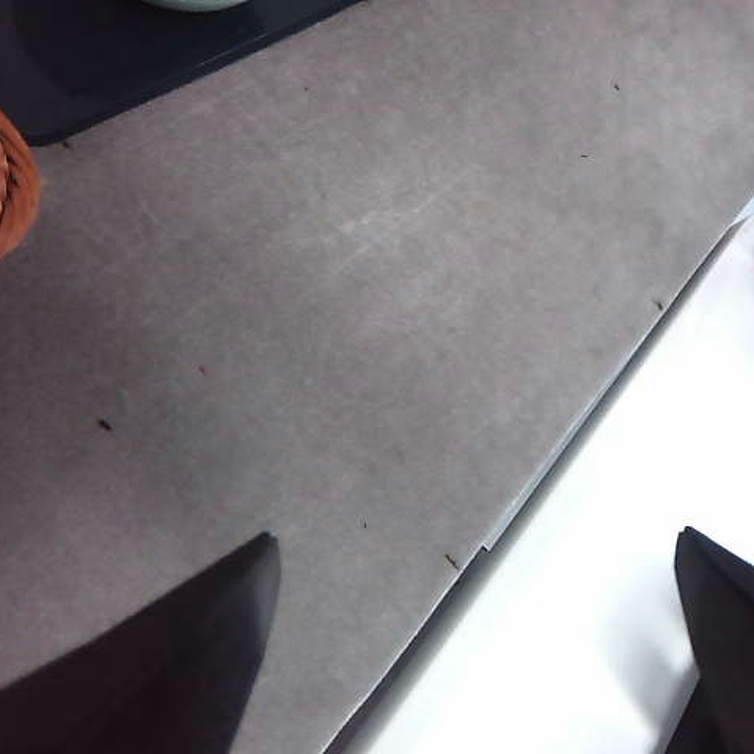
### What direction, left or right, puts the gripper in line with the basket @ <2, 176>? Tell me briefly.
Confirmed: left.

### Question for the scene: gripper goes 300mm ahead in its facing direction — is the basket @ <2, 176> still beyond it? Reply YES or NO.
NO

### In the picture from the camera on the wrist, what's the up/down difference between the basket @ <2, 176> and the gripper's direction line, in mm? Tell me briefly.
Estimate: 52mm up.

